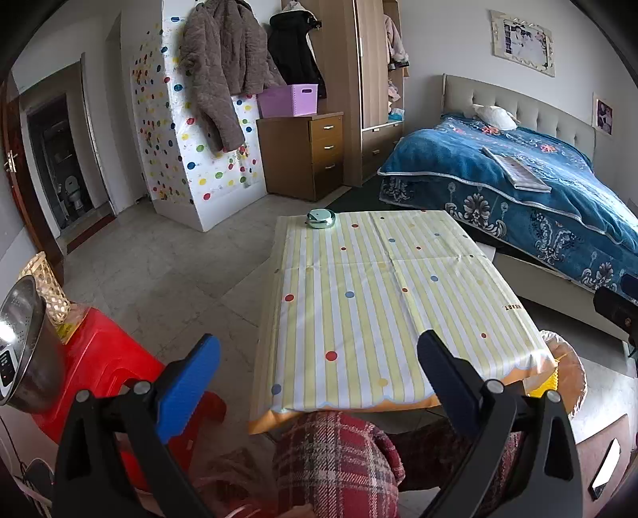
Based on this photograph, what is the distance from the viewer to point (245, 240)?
1.315 m

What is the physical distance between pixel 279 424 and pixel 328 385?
0.263ft

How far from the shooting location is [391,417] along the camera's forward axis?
58.3cm

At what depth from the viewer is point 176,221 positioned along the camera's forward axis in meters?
1.592

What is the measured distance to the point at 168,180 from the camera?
4.330 feet

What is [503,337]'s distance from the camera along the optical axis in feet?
0.952

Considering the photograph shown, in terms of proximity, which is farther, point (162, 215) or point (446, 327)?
point (162, 215)

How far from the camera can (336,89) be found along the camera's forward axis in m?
1.346

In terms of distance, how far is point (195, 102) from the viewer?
3.267 feet

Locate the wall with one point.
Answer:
(522, 37)

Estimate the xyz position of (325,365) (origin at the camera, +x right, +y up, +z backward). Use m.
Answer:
(0.009, -0.122, -0.296)

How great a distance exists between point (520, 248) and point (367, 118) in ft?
4.575

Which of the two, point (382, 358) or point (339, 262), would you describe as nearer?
point (382, 358)

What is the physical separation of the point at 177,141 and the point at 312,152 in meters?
0.798

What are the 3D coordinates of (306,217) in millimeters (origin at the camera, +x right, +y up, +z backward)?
(-30, 129, -600)

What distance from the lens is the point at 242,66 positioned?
101.6cm

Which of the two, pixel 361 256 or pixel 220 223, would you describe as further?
pixel 220 223

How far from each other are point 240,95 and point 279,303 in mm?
1489
